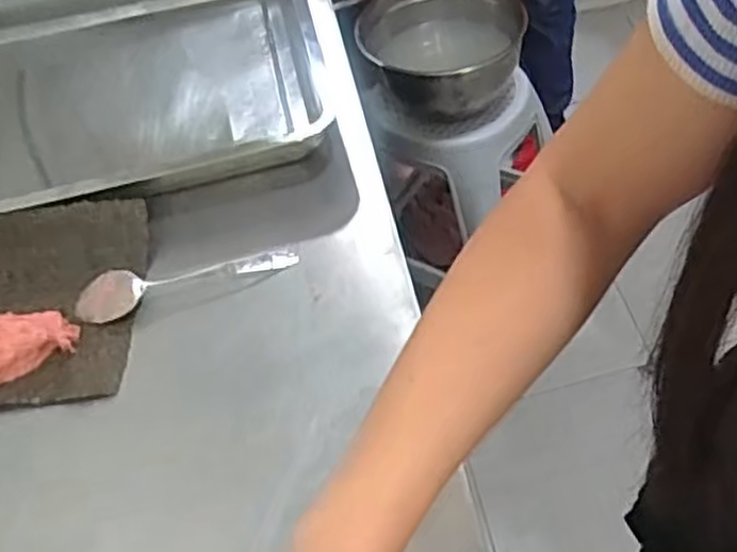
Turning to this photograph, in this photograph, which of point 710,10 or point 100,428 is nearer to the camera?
point 710,10

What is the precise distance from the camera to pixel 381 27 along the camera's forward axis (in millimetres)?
1313

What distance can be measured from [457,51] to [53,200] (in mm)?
839

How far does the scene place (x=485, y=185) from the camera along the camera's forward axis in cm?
129.4

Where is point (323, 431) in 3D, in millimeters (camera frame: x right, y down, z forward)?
(-29, 108, 564)

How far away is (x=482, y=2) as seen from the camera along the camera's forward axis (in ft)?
4.194

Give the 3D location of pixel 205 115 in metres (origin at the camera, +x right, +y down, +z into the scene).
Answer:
(-0.176, -0.179, 0.897)

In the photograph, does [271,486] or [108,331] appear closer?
[271,486]

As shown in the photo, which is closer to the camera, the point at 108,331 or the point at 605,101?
the point at 605,101

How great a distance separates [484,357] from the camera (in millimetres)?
362

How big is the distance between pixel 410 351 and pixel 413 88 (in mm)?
868

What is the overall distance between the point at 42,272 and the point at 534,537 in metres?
0.842

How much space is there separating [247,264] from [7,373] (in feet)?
0.613

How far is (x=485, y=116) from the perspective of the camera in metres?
1.281

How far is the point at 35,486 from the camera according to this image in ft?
1.880

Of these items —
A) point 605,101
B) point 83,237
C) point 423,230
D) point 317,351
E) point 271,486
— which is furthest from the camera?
point 423,230

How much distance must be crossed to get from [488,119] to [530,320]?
0.960 meters

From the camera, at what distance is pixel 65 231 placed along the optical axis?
2.302 feet

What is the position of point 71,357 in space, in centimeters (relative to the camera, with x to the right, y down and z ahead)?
(-21.9, 6.1, 63.7)

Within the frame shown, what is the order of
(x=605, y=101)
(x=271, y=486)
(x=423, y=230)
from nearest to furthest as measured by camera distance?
(x=605, y=101) → (x=271, y=486) → (x=423, y=230)

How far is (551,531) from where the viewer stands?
1.216m

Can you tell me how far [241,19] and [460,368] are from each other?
704 millimetres

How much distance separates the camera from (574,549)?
3.979 feet
